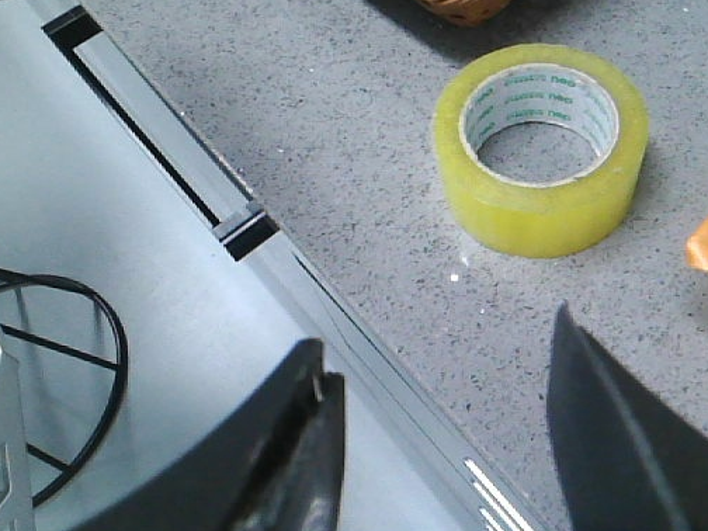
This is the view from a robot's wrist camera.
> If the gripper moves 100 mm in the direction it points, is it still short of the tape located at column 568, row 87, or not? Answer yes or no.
Yes.
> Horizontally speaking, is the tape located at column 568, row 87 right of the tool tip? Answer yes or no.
Yes.
